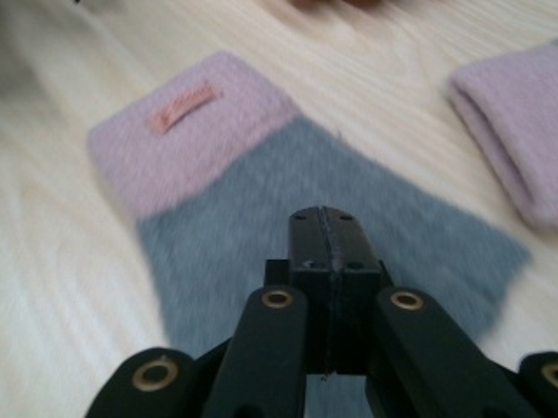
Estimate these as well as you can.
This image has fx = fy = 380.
Checking: how far is the pink cuff located at (201, 148) from my camera right now (meters)?
~0.16 m

If you stretched a string from the spot at pixel (34, 232) straight to the spot at pixel (347, 187), how long would it be (meters)?
~0.13 m

Camera-wise, the spot at pixel (34, 232) or the spot at pixel (515, 316), which is closer?
The spot at pixel (515, 316)

